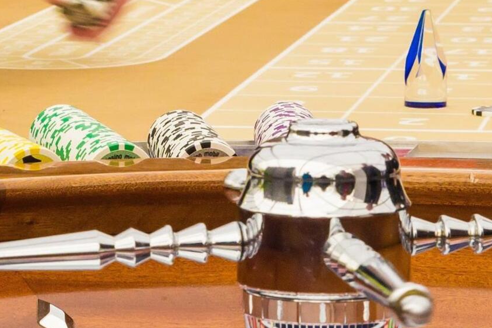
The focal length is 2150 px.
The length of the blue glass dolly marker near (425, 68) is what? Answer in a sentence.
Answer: The estimated length of the blue glass dolly marker near (425, 68) is 0.08 m.
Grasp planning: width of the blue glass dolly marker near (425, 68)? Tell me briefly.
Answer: The blue glass dolly marker near (425, 68) measures 0.04 m across.
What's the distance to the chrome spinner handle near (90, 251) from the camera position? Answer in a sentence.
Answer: Relative to the camera, the chrome spinner handle near (90, 251) sits at a depth of 0.93 m.
